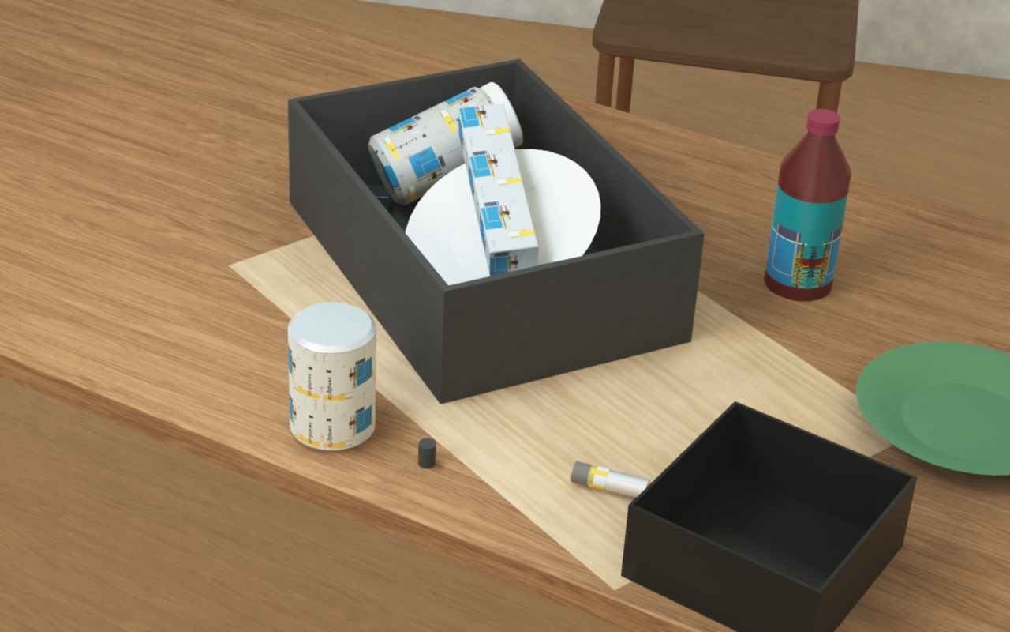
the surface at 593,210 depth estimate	1.77 meters
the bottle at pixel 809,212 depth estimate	1.80 meters
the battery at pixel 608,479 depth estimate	1.59 meters
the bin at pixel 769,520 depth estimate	1.57 meters
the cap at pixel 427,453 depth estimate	1.60 meters
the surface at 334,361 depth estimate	1.57 meters
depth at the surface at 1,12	2.32 meters
